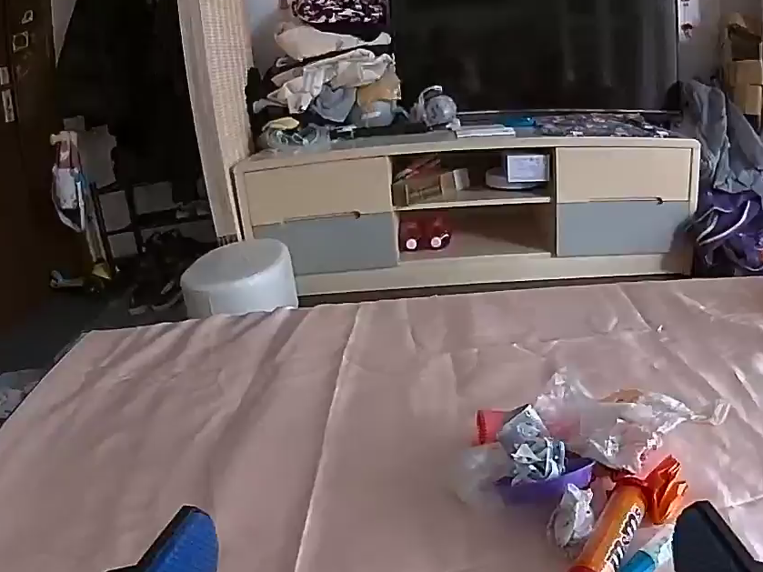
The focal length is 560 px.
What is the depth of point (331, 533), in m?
0.384
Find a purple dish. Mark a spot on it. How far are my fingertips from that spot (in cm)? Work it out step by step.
Where the fingertips would meet: pixel (449, 498), depth ≈ 13.1 cm
Purple dish: pixel (582, 470), depth ≈ 36.9 cm
Ahead = object depth - fingertip depth = 36.9 - 13.1 = 23.8 cm
Right of the fingertips ≈ 9.0 cm
Down from the fingertips ≈ 4.6 cm
Straight-line distance = sqrt(ahead^2 + right^2 + down^2) = sqrt(23.8^2 + 9.0^2 + 4.6^2) = 25.9 cm
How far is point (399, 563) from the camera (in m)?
0.357
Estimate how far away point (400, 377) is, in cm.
56.9
